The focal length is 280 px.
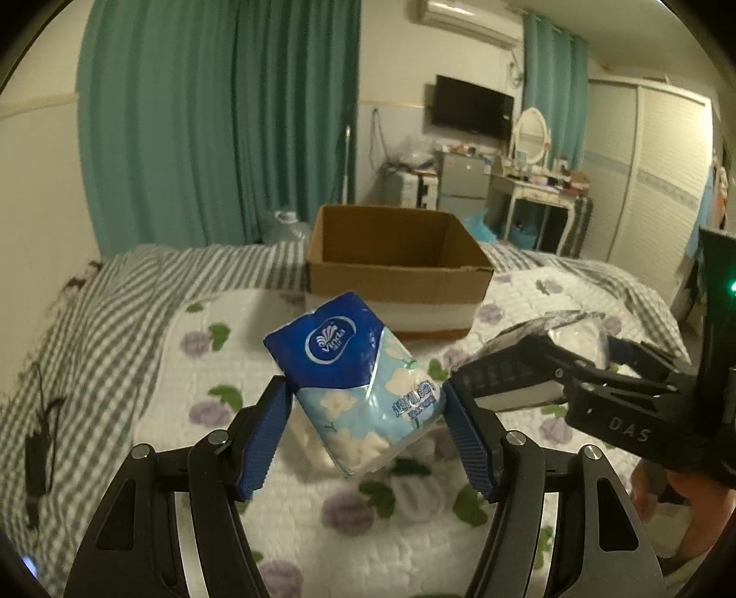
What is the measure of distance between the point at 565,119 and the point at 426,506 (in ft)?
9.941

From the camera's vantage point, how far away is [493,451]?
0.066 metres

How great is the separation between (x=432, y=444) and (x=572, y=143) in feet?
10.026

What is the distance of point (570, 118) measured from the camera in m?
1.683

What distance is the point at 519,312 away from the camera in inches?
16.05

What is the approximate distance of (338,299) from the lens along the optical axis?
0.429 feet

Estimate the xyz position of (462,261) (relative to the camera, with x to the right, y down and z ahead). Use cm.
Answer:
(14.0, -7.0, 38.8)

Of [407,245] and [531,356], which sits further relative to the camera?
[407,245]

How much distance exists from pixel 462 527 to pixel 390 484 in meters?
0.077

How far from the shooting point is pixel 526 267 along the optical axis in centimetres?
52.5

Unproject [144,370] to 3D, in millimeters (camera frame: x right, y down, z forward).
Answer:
(-270, 75, 265)

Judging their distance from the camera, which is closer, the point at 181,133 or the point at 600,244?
the point at 181,133

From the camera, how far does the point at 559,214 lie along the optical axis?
6.626ft

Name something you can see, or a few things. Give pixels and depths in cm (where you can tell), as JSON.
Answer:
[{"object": "blue Vinda tissue pack", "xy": [357, 382], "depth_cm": 10.5}, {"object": "open cardboard box", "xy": [396, 267]}, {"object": "grey checked sheet", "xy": [92, 313]}]

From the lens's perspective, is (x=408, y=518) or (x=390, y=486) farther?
(x=390, y=486)

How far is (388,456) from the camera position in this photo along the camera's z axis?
0.098 metres

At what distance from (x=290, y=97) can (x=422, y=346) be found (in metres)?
2.083

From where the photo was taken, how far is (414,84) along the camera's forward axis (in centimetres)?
159.7
